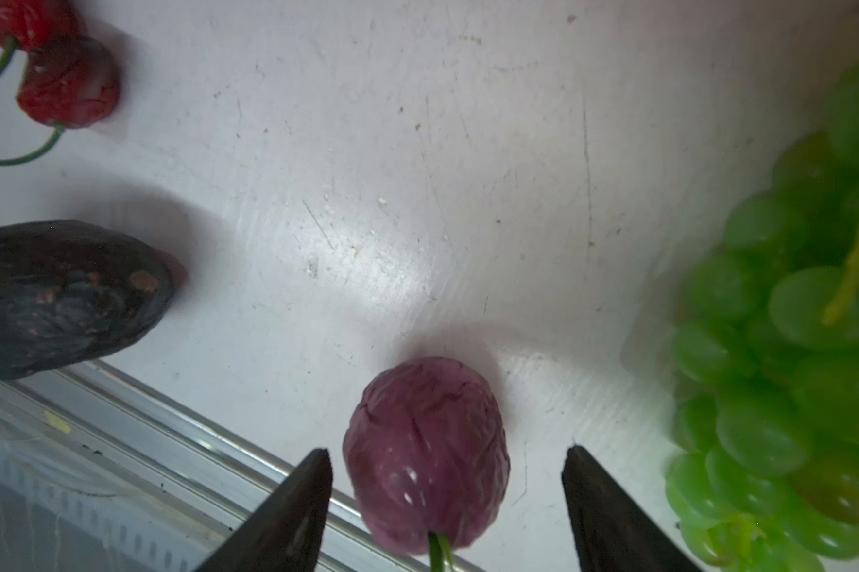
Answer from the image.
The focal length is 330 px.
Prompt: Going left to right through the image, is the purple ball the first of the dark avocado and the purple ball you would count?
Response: no

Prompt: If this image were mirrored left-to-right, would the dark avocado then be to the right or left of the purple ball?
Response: right

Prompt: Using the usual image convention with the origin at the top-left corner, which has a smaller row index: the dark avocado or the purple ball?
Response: the dark avocado

